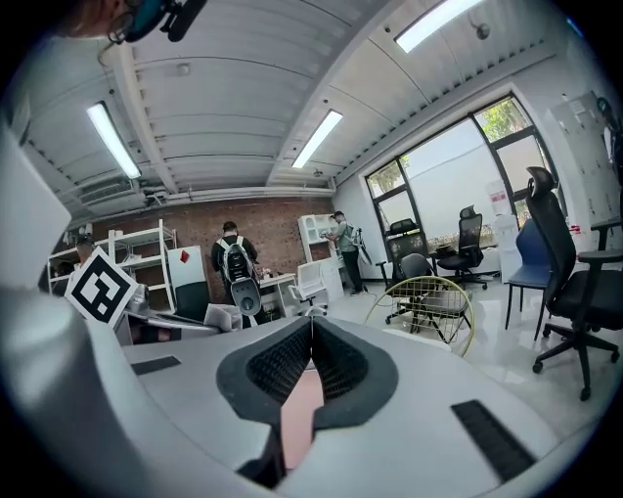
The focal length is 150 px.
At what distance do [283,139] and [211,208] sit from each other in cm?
193.6

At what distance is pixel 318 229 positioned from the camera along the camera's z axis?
11.269 feet

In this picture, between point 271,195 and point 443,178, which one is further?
point 271,195

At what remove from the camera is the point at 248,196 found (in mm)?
2798

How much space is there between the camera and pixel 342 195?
3.720 m

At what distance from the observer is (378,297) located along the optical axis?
2.345m

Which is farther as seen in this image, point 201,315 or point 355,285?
point 355,285

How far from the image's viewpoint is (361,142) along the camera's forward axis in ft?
7.923

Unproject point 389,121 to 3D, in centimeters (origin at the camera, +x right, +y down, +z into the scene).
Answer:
(134.8, -218.0, 187.4)

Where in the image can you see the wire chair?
(428, 297)

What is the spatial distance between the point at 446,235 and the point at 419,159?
1.487 m

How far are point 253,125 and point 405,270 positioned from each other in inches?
97.91

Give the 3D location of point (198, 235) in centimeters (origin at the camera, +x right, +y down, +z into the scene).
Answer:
(-218.6, -25.1, 244.2)

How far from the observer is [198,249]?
6.422ft

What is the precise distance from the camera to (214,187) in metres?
2.763

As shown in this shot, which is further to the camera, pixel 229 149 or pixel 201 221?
pixel 201 221

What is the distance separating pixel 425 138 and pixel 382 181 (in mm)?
1272

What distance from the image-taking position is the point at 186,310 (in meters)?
1.562
